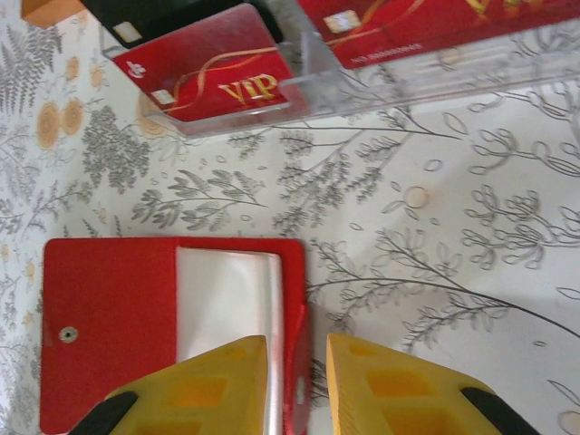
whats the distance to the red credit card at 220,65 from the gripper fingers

Distance is 12.1 centimetres.

